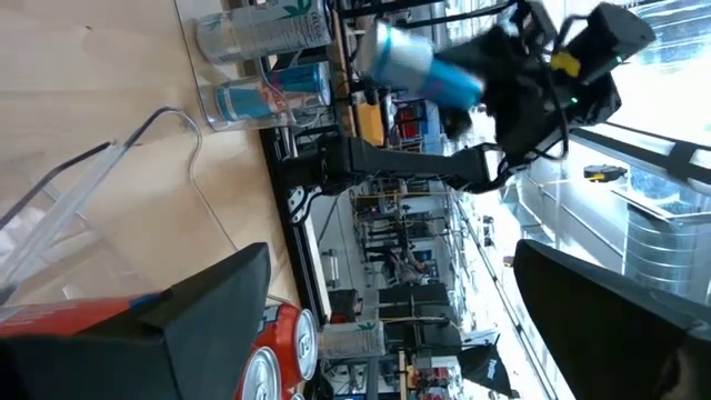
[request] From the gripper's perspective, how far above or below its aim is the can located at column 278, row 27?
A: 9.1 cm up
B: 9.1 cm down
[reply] A
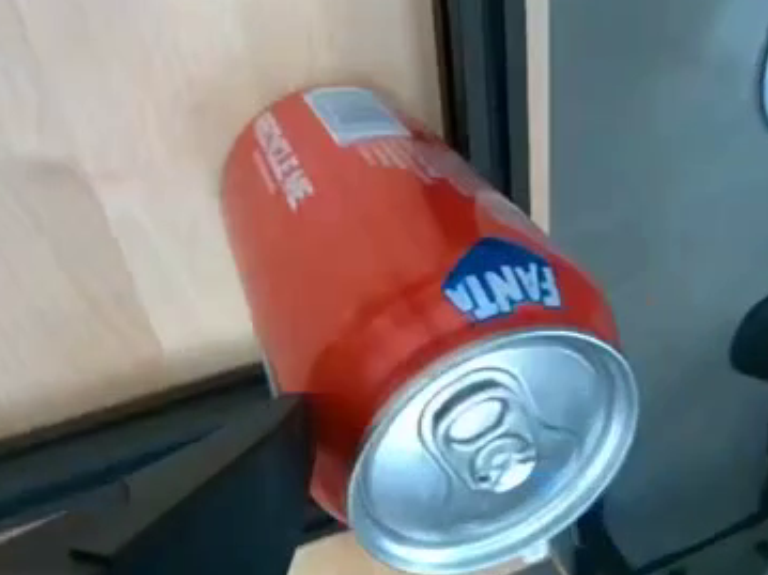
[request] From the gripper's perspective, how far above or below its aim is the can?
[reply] 1.5 cm up.
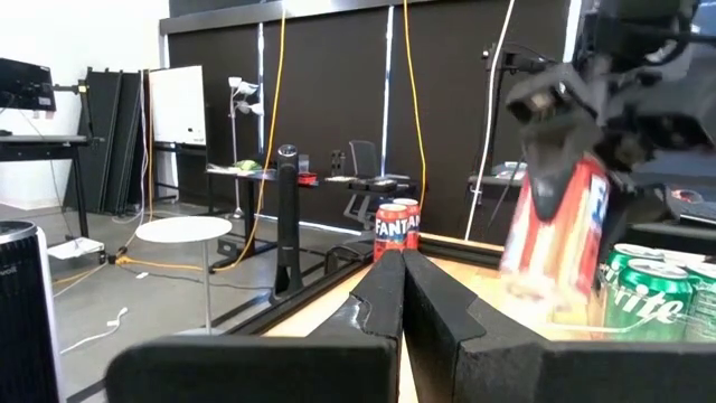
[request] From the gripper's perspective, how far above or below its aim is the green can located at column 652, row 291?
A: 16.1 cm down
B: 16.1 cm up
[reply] A
